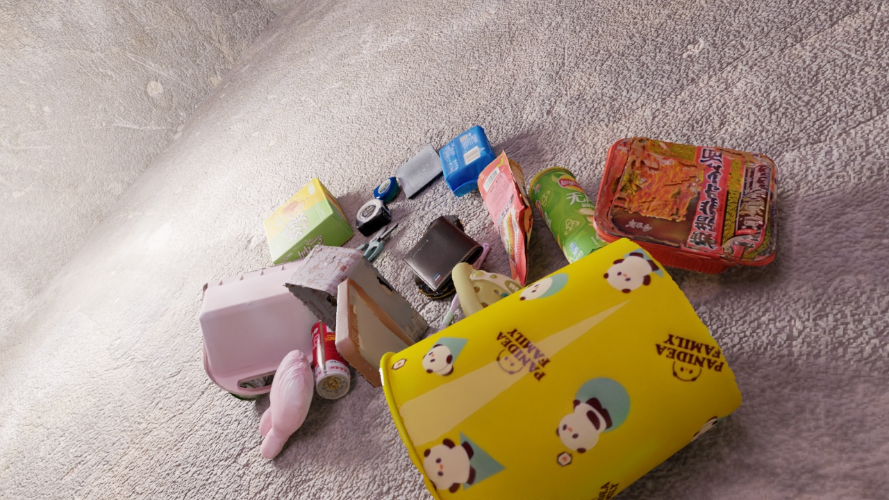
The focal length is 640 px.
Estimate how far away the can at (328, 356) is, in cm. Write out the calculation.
Opposite edges: (321, 321), (332, 400)
Physical span ≈ 12.2 cm
Apparent span = √((332 − 321)² + (400 − 321)²) = 80 px
Distance = focal length × physical span / apparent span = 640 × 12.2 / 80 = 97.6 cm
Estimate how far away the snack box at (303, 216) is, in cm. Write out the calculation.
Opposite edges: (268, 246), (340, 205)
Physical span ≈ 17.2 cm
Apparent span = √((340 − 268)² + (246 − 205)²) = 83 px
Distance = focal length × physical span / apparent span = 640 × 17.2 / 83 = 132.6 cm
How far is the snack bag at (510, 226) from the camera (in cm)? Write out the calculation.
Opposite edges: (483, 169), (525, 283)
Physical span ≈ 17.4 cm
Apparent span = √((525 − 483)² + (283 − 169)²) = 121 px
Distance = focal length × physical span / apparent span = 640 × 17.4 / 121 = 92.0 cm
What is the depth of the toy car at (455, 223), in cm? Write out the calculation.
Opposite edges: (449, 214), (428, 298)
Physical span ≈ 13.6 cm
Apparent span = √((449 − 428)² + (298 − 214)²) = 87 px
Distance = focal length × physical span / apparent span = 640 × 13.6 / 87 = 100.0 cm
